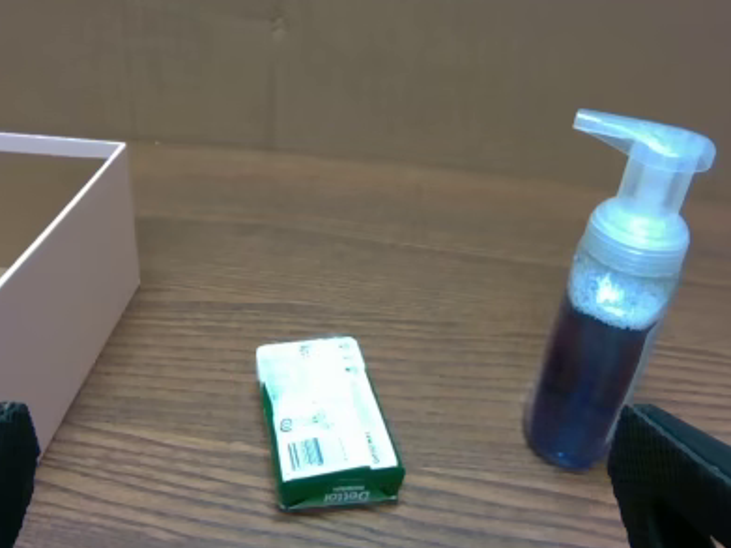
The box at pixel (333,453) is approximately 54 millimeters in width.
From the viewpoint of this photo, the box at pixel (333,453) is 272 millimeters away.
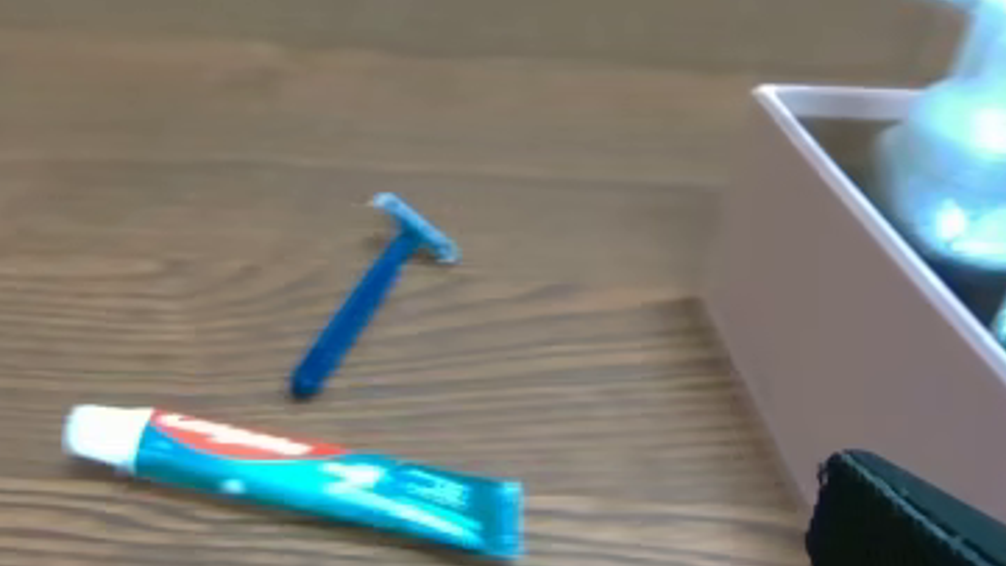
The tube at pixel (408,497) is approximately 20 millimeters in width.
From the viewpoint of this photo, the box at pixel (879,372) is 261 millimeters away.
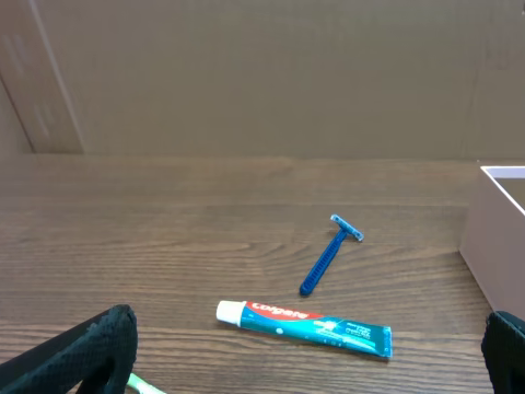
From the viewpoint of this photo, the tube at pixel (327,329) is 281 millimeters away.
